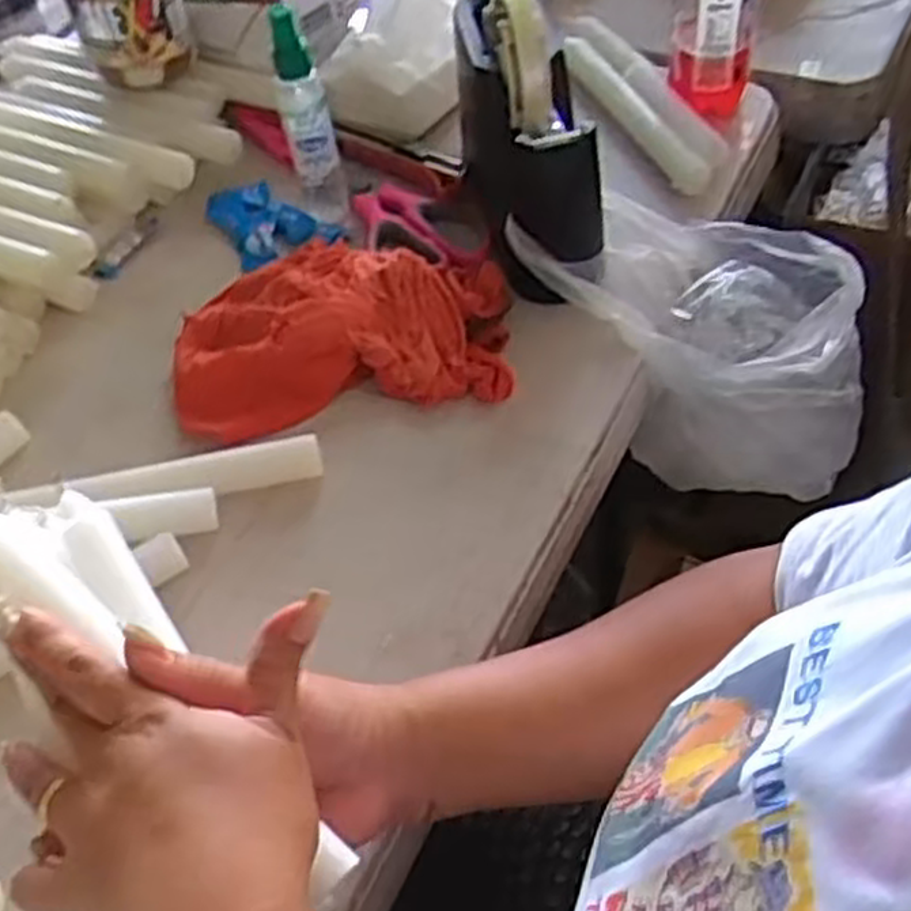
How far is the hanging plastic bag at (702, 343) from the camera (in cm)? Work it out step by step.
Edge pixels: (519, 259), (857, 259)
Physical size ≈ 21.3 cm
Apparent size = 857 - 519 = 338 px
Focal length ≈ 1010 px
Depth = focal length * physical size / apparent size = 1010 * 21.3 / 338 = 63.6 cm
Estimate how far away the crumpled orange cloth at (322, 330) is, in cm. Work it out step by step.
Edge pixels: (172, 360), (508, 307)
Physical size ≈ 19.7 cm
Apparent size = sqrt((508 - 172)^2 + (360 - 307)^2) = 340 px
Depth = focal length * physical size / apparent size = 1010 * 19.7 / 340 = 58.5 cm
